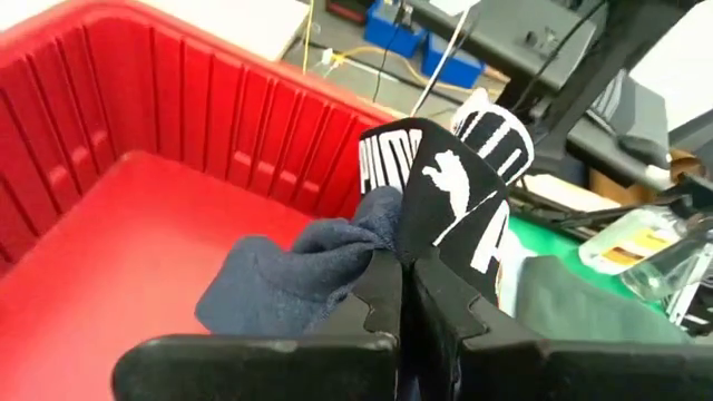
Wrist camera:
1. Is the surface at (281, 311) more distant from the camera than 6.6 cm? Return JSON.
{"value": true}
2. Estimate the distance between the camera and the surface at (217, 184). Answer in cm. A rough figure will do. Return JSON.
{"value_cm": 49}
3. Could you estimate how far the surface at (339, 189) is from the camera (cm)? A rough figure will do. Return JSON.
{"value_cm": 47}
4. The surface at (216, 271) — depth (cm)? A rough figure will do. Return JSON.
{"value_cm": 42}
